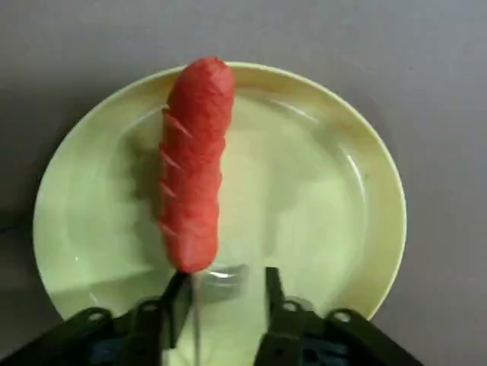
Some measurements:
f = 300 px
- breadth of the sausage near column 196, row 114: 2.3 cm.
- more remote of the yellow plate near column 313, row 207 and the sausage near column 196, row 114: The yellow plate.
